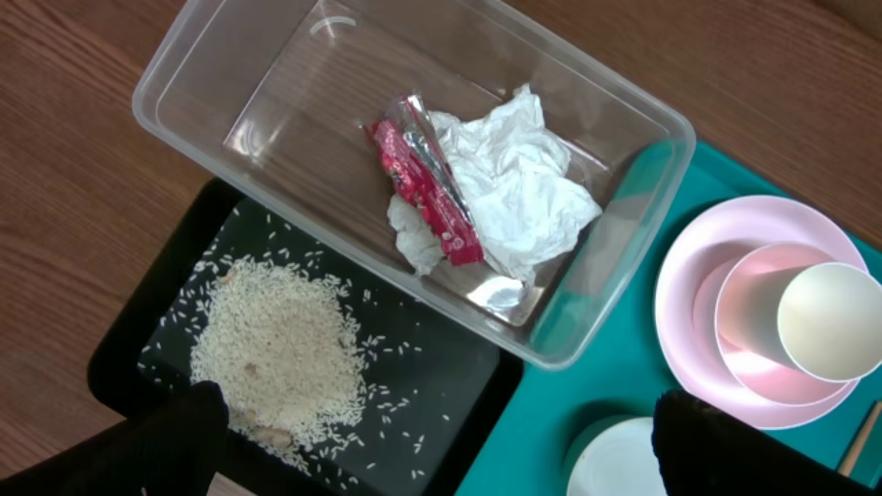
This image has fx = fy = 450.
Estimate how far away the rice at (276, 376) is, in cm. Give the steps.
Real span ~ 13.2 cm
Edges: (253, 438), (313, 280)
Span in pixels = sqrt((313 - 253)**2 + (438 - 280)**2) = 169 px
Depth = focal length * real span / span in pixels = 450 * 13.2 / 169 = 35.1 cm
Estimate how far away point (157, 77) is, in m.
0.269
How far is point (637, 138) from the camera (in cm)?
32.6
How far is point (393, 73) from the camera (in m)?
0.377
